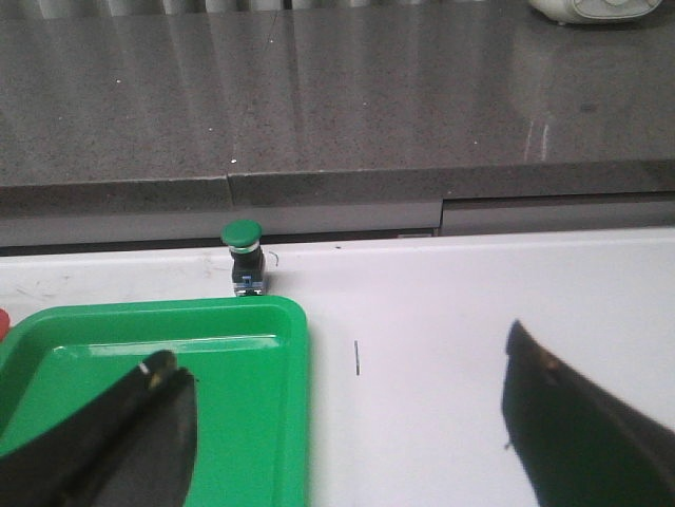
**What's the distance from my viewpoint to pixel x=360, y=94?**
68.6 centimeters

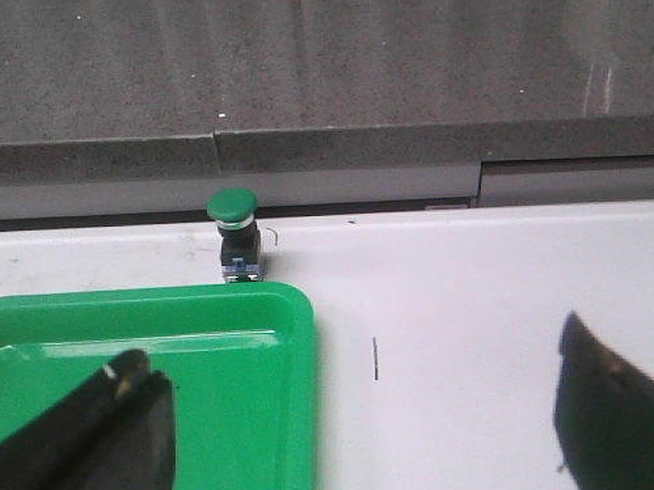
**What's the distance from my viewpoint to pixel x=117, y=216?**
60.0 centimeters

